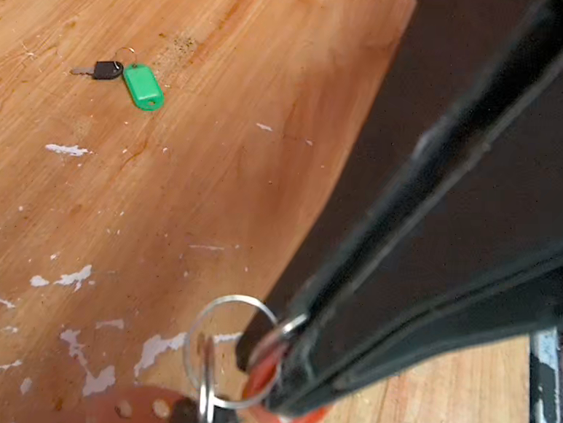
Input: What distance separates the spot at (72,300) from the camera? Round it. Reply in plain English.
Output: It's roughly 26 centimetres from the lens.
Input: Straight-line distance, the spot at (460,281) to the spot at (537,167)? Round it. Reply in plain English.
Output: It's about 2 centimetres.
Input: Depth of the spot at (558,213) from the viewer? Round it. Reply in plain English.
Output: It's about 7 centimetres away.
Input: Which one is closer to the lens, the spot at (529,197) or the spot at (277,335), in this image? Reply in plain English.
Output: That's the spot at (529,197).
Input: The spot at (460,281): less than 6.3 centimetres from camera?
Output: Nope
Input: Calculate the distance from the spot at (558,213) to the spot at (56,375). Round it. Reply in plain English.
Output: Around 23 centimetres, point to point.
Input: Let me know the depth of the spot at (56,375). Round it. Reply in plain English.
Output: The spot at (56,375) sits about 24 centimetres away.
